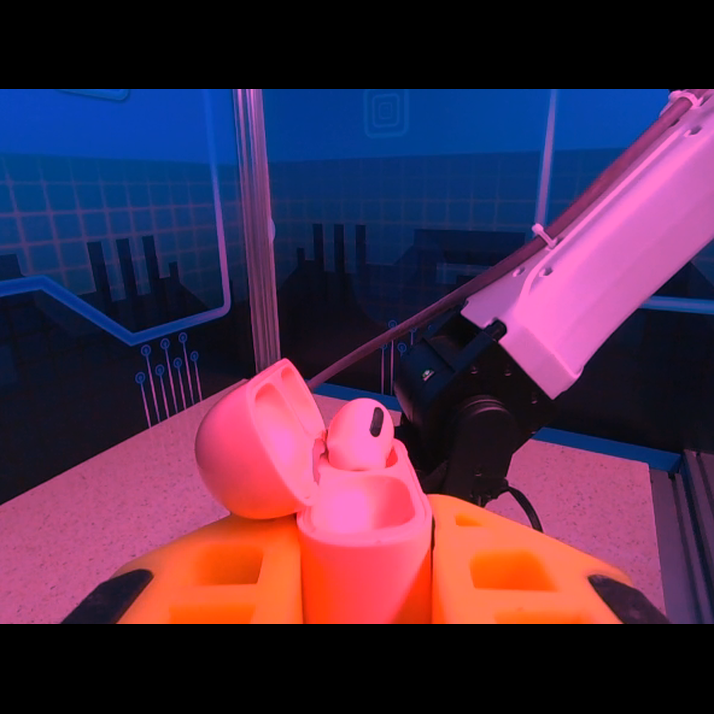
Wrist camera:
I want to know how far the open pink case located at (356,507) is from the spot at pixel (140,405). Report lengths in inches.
It comes to 28.8 in.
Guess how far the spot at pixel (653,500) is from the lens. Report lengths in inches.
Roughly 22.6 in.
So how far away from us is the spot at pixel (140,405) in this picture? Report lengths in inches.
28.8 in or so.
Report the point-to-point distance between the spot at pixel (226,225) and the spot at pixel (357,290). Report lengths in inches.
About 10.3 in apart.
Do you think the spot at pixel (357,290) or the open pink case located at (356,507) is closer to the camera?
Pretty sure it's the open pink case located at (356,507).
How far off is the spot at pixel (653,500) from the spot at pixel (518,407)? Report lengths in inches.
Just about 18.5 in.
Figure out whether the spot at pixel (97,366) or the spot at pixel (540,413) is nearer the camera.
The spot at pixel (540,413) is the nearer one.
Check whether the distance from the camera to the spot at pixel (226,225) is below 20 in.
nope
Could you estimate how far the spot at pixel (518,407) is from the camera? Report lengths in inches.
9.2 in from the camera.
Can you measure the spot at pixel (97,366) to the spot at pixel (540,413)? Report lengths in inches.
Just about 24.6 in.
